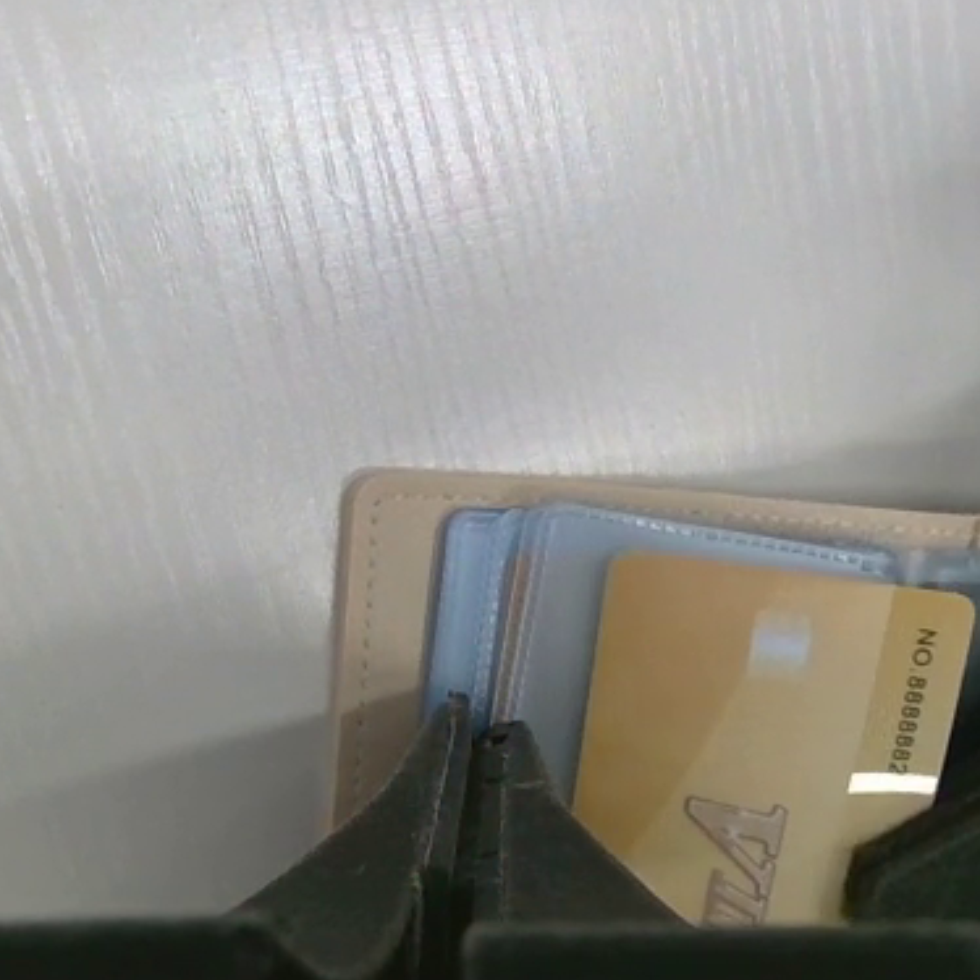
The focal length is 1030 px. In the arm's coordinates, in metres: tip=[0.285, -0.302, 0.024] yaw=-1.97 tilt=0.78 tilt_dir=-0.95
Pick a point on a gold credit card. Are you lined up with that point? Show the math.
Gold credit card: pixel (771, 706)
Going straight down, the gripper lands at: (466, 726)
Gap right in the picture ≈ 0.038 m
Gap up in the picture ≈ 0.005 m
Picture right, in the arm's axes = (cos(yaw), sin(yaw)) = (cos(-1.97), sin(-1.97)) = (-0.389, -0.921)
Picture up, in the arm's axes = (-sin(yaw), cos(yaw)) = (0.921, -0.389)
Move = gap right · picture right + gap up · picture up = 0.038 · (-0.389, -0.921) + 0.005 · (0.921, -0.389) = (-0.010, -0.037) m
Target = tip + move = (0.285, -0.302) + (-0.010, -0.037) = (0.275, -0.339) m
Distance to move = √((-0.010)² + (-0.037)²) = 0.038 m
Lined up (within 0.02 m)? 0.038 ≥ 0.02, so no
